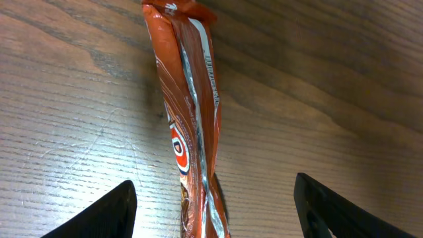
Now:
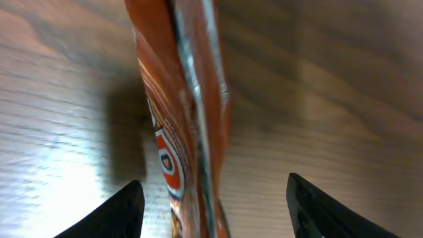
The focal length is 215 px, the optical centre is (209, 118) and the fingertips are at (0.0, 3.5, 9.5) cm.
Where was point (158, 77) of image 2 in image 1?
[172, 88]
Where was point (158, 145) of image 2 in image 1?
[171, 135]
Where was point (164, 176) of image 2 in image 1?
[176, 157]
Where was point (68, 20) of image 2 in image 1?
[114, 50]
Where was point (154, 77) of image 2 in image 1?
[169, 87]
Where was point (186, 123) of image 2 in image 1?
[190, 118]
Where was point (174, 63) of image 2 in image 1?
[181, 80]
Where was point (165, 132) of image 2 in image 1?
[176, 125]
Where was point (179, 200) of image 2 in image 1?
[186, 175]
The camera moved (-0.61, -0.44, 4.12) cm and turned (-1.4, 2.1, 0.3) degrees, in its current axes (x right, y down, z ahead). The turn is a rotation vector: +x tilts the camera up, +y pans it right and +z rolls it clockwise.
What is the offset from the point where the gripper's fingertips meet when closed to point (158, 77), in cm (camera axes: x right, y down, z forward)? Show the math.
Same point in image 1: (172, 88)
Lens distortion: small
Corrected for the turn = (172, 88) rotated by (1.4, -2.1, -0.3) degrees = (164, 83)
Disparity in x = 164 - 158 = 6 px, too small to triangulate
Depth ≈ 8.8 cm
Right of the camera = (x - centre x) × depth / focal length = (158 - 209) × 8.8 / 215 = -2.1 cm
Down from the camera = (y - centre y) × depth / focal length = (77 - 118) × 8.8 / 215 = -1.7 cm
From the fingertips = (right, down, depth) - fingertips = (-2.1, -1.7, 8.8) - (0.0, 3.5, 9.5) = (-2.1, -5.2, -0.7) cm
Between the fingers? no
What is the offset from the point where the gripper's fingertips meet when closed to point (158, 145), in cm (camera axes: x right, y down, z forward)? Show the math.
Same point in image 1: (171, 135)
Lens distortion: small
Corrected for the turn = (171, 135) rotated by (1.4, -2.1, -0.3) degrees = (163, 130)
Disparity in y = 130 - 145 = -15 px
Pixels from centre = 130 - 118 = 12 px
Depth = (focal length × move down - pixels from centre × move ahead) / disparity = (215 × (-0.44) - 12 × 4.12) / (-15) = (-94.6 - 49.44) / (-15) = -144.04 / (-15) = 9.6 cm
Right of the camera = (x - centre x) × depth / focal length = (158 - 209) × 9.6 / 215 = -2.3 cm
Down from the camera = (y - centre y) × depth / focal length = (145 - 118) × 9.6 / 215 = 1.2 cm
From the fingertips = (right, down, depth) - fingertips = (-2.3, 1.2, 9.6) - (0.0, 3.5, 9.5) = (-2.3, -2.3, 0.1) cm
Between the fingers? no
